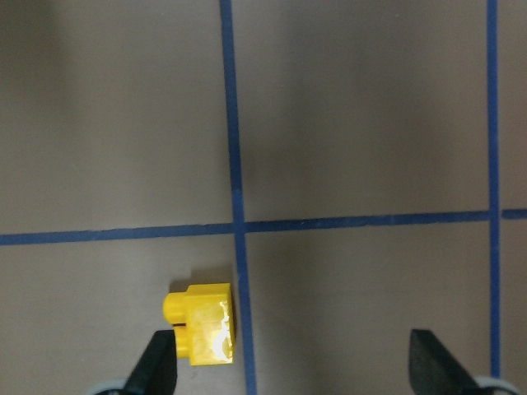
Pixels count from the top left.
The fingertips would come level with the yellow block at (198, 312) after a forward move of 16 cm.
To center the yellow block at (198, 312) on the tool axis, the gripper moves 7 cm to the left and 6 cm down.
